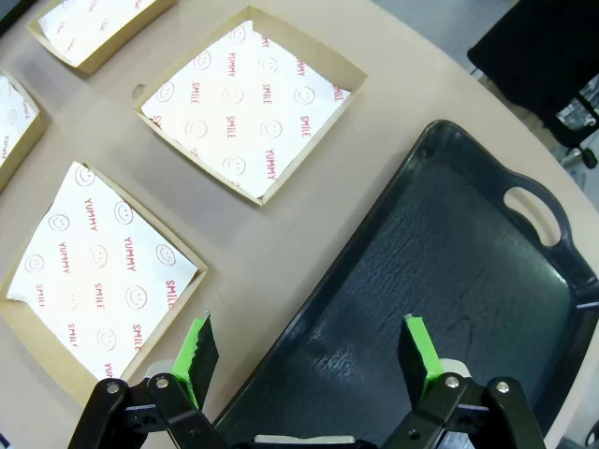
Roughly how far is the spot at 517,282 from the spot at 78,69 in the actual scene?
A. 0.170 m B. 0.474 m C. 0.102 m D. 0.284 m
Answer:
B.
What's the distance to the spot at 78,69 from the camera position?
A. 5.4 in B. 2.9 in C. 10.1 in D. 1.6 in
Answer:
C.
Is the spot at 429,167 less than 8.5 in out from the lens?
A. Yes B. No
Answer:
B.
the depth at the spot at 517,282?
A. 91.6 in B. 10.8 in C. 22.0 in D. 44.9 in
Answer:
B.
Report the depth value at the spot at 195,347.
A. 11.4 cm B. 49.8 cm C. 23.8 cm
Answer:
A.
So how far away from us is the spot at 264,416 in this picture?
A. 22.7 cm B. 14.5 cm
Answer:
A.
